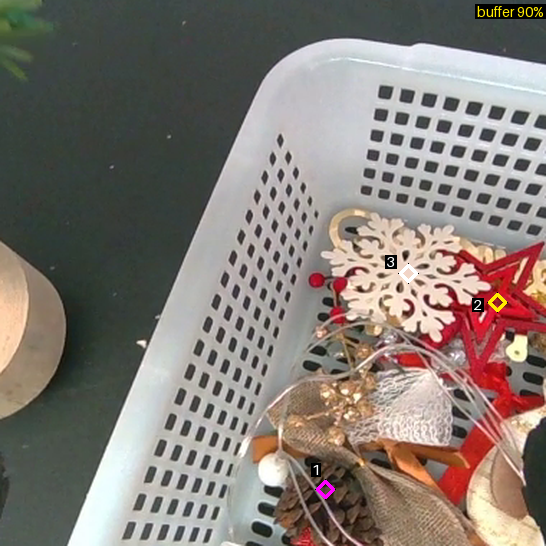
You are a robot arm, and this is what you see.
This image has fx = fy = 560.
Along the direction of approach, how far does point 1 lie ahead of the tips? approximately 11.0 centimetres
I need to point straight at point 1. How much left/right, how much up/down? 3.0 centimetres to the right, then 13.4 centimetres down
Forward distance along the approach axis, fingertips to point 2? approximately 18.1 centimetres
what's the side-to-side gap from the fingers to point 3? 8.0 centimetres to the right
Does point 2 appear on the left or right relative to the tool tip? right
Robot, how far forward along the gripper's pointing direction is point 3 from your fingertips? approximately 19.6 centimetres
